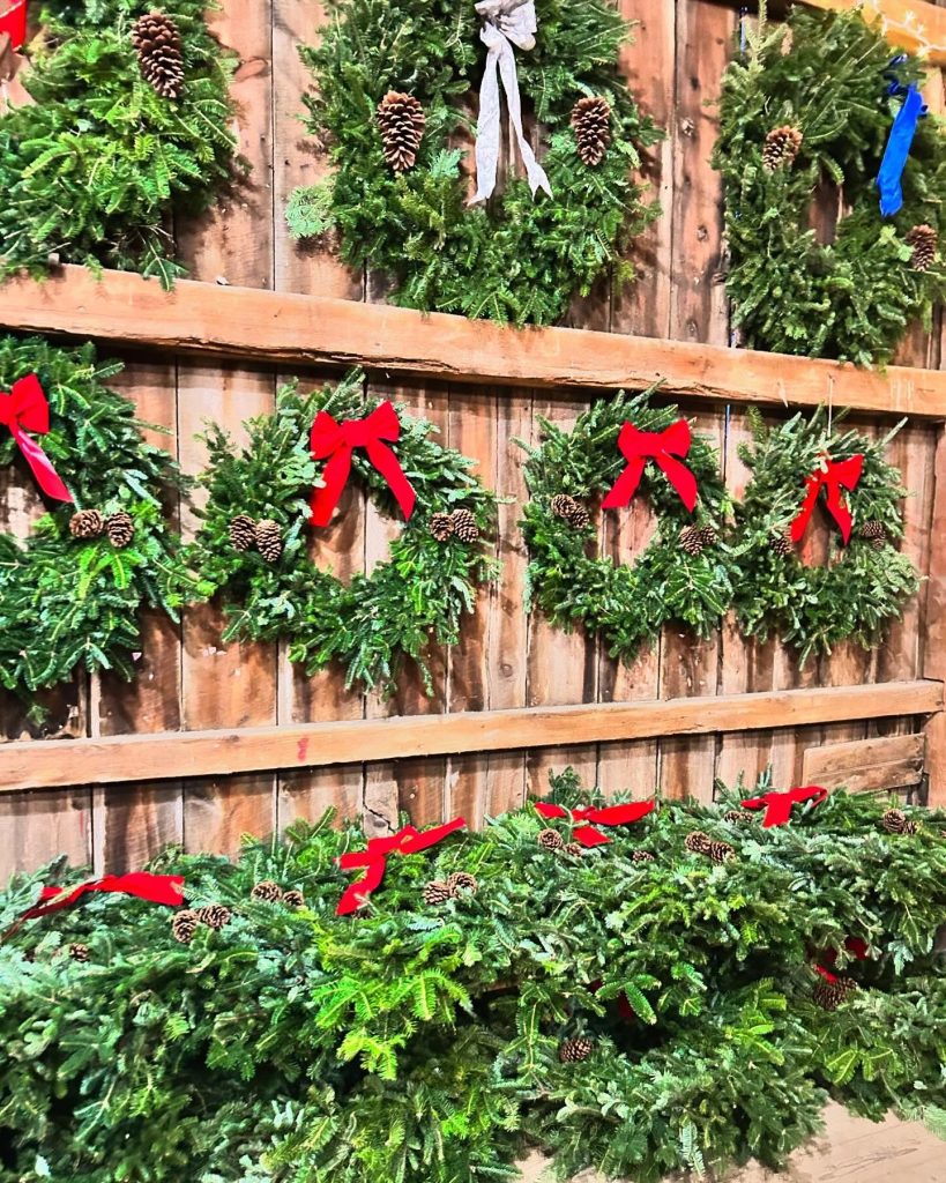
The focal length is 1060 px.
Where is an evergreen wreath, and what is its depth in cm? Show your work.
Location: (317, 593)
Edge pixels: (203, 475), (470, 607)
Span in the image = √((470 − 203)² + (607 − 475)²) = 298 px
Physical span ≈ 52.2 cm
Distance from the camera = focal length × physical span ÷ span in the image = 1060 × 52.2 ÷ 298 = 185.7 cm
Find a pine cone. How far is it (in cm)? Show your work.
Location: (159, 53)
Edge pixels: (149, 12), (171, 97)
Span in the image = √((171 − 149)² + (97 − 12)²) = 88 px
Physical span ≈ 13.8 cm
Distance from the camera = focal length × physical span ÷ span in the image = 1060 × 13.8 ÷ 88 = 166.2 cm
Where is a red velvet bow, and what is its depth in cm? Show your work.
Location: (381, 860)
Edge pixels: (335, 909), (461, 818)
Span in the image = √((461 − 335)² + (909 − 818)²) = 155 px
Physical span ≈ 27.2 cm
Distance from the camera = focal length × physical span ÷ span in the image = 1060 × 27.2 ÷ 155 = 186.0 cm
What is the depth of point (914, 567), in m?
2.345
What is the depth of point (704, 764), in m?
2.226
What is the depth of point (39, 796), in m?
1.746
